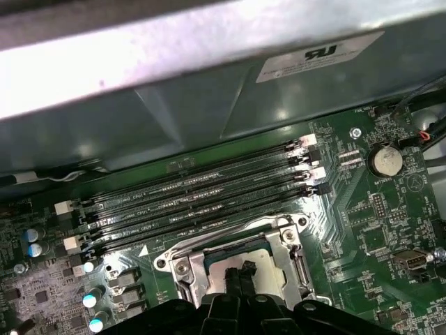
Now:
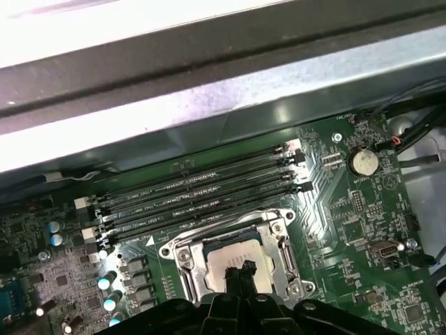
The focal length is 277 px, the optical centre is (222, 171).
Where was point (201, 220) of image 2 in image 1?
[201, 227]
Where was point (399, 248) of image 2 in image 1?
[428, 258]
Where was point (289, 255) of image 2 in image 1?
[302, 267]
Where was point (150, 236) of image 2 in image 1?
[144, 246]
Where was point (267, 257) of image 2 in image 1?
[278, 270]
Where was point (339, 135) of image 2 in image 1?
[358, 130]
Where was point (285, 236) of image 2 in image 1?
[297, 245]
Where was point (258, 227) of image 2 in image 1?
[267, 235]
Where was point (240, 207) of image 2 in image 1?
[246, 212]
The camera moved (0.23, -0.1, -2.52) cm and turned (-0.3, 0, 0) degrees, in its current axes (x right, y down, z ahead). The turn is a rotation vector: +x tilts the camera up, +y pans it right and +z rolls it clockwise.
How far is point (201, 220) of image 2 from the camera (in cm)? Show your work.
Same point in image 1: (201, 227)
Lens distortion: small
Corrected for the turn = (201, 227) rotated by (0.3, 0, 0) degrees = (201, 225)
Disparity in y = 225 - 220 = 5 px, too small to triangulate
Depth ≈ 20.2 cm
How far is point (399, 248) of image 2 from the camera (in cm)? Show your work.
Same point in image 1: (428, 258)
Lens distortion: small
Corrected for the turn = (428, 258) rotated by (0.3, 0, 0) degrees = (428, 256)
Disparity in x = 428 - 399 = 29 px
Pixels from centre = 428 - 222 = 206 px
Depth = (focal length · move right - pixels from centre · move ahead) / disparity = (277 · 0.23 - 206 · (-2.52)) / 29 = (63.71 - (-519.12)) / 29 = 582.83 / 29 = 20.1 cm
